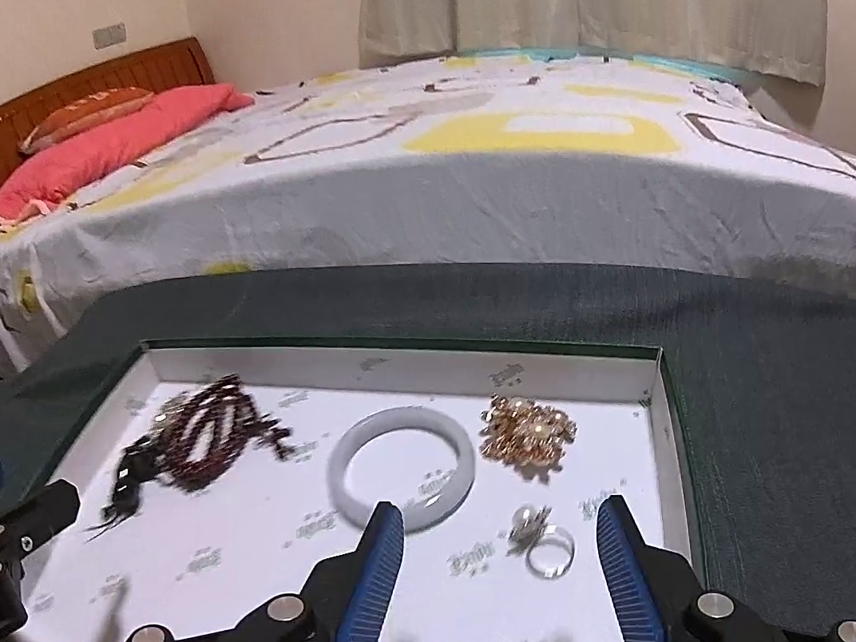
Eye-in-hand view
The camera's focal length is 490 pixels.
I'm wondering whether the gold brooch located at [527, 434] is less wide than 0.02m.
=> no
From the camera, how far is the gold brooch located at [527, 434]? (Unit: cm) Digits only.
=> 21.6
